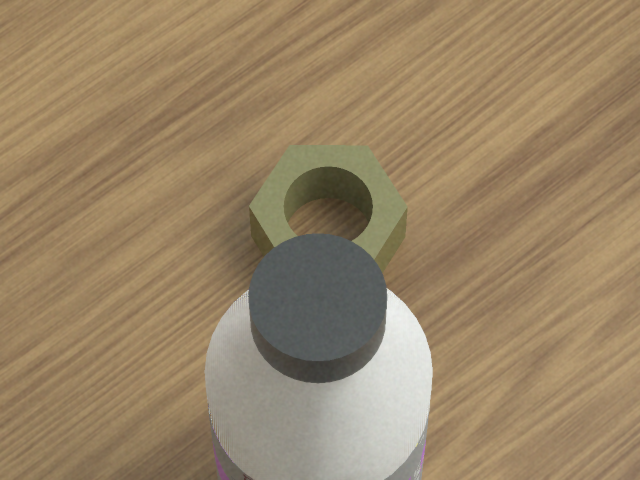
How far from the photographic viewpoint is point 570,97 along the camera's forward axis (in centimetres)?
67.1

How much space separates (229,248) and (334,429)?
0.500 ft

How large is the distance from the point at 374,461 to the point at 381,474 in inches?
0.43

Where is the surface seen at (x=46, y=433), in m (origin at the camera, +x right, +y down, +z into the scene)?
(-0.076, 0.054, 0.627)

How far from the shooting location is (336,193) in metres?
0.654

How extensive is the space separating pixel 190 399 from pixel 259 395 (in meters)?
0.127

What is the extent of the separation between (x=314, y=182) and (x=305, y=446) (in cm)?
15.1

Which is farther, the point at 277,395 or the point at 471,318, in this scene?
the point at 471,318

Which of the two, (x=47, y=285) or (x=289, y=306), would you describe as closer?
(x=289, y=306)

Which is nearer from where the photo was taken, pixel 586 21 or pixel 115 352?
pixel 115 352

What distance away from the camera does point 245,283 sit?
64.6 cm

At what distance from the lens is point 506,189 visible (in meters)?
0.658

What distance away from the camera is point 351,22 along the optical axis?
2.238 feet

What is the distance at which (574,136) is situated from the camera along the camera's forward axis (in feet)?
2.184

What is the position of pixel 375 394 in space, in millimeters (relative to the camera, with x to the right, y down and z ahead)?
(12, 35, 506)

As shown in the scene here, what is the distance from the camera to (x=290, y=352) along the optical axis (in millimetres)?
482

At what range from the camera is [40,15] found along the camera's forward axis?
68.3cm
